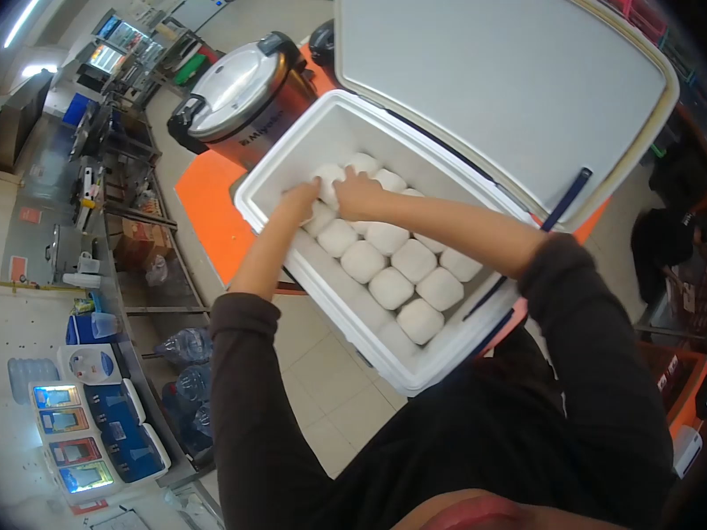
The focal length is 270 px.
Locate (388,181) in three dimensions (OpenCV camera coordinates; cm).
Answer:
(7.9, -18.4, 57.7)

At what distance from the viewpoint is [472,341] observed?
13.44 inches

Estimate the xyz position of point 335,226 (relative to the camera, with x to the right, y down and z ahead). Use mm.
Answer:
(-40, -88, 620)

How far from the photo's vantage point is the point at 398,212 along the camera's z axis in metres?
0.33

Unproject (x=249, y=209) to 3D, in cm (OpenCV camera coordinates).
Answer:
(-20.1, -10.9, 49.4)

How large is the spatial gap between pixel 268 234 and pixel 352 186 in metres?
0.14

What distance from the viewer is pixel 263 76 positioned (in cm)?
54.7

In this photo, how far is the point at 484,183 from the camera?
361 millimetres

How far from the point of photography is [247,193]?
0.50 metres

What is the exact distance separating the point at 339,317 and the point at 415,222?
0.592 feet

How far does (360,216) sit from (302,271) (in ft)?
0.44

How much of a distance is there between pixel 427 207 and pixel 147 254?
237.6 centimetres

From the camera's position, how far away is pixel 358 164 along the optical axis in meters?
0.62

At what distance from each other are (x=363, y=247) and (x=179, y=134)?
25.26 inches

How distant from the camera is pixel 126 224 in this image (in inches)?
65.20

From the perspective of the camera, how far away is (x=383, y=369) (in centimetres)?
37.4

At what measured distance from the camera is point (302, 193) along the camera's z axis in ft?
1.53
